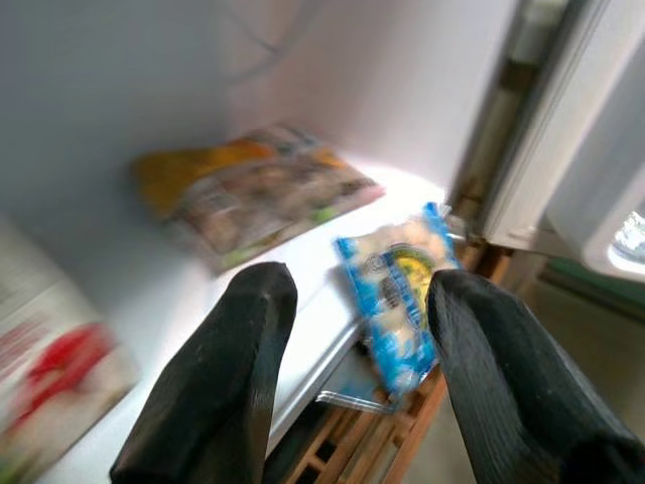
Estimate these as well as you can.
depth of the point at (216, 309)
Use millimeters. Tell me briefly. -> Estimated at 75 mm.
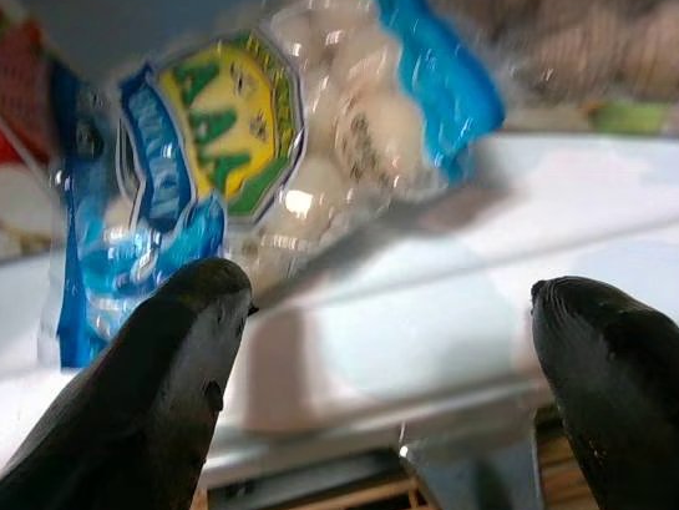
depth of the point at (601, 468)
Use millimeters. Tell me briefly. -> Estimated at 80 mm.
